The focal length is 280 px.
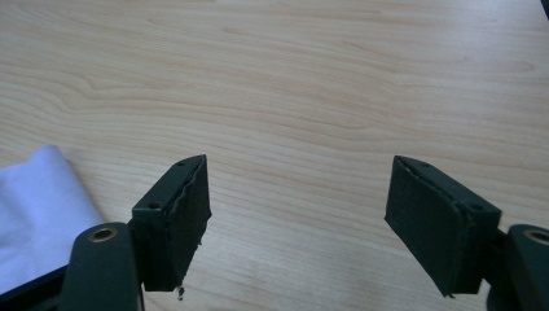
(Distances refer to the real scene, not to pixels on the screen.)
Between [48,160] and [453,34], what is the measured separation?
318mm

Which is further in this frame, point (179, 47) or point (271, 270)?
point (179, 47)

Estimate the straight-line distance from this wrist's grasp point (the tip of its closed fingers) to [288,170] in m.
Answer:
0.057

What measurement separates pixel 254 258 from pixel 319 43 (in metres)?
0.188

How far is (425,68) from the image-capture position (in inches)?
8.38

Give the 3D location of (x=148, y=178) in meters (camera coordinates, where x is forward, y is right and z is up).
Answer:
(0.175, -0.078, -0.014)

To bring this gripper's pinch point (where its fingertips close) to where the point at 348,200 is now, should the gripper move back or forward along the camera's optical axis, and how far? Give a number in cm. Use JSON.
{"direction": "forward", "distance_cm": 4.1}

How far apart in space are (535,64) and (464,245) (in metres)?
0.219

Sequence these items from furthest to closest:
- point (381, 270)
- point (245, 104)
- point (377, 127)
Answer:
point (245, 104)
point (377, 127)
point (381, 270)

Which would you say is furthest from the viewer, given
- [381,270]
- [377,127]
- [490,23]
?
[490,23]

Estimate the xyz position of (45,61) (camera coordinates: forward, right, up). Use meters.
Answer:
(0.267, -0.218, 0.089)

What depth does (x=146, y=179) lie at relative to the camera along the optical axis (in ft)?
0.572

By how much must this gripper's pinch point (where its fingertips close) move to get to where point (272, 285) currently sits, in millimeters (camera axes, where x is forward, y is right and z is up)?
(19, -10, -55)

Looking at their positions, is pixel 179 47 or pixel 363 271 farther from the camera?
pixel 179 47

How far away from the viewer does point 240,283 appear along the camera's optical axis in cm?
13.3

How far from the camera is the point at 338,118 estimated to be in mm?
190

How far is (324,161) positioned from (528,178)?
0.110m

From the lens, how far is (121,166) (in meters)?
0.182

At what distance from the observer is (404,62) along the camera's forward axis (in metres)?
0.219

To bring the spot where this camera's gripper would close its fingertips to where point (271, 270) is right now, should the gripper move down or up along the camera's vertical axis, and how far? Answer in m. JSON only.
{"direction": "down", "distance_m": 0.049}

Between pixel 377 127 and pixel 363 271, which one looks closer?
pixel 363 271

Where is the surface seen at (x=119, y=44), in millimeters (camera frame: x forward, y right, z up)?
(273, -151, 108)

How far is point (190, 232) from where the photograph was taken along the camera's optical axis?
0.082 meters

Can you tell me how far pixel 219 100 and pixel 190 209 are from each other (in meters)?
0.143

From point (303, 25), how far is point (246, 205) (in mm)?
189

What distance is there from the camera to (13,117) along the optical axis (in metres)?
0.222

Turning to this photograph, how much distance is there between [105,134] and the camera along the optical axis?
0.201 meters
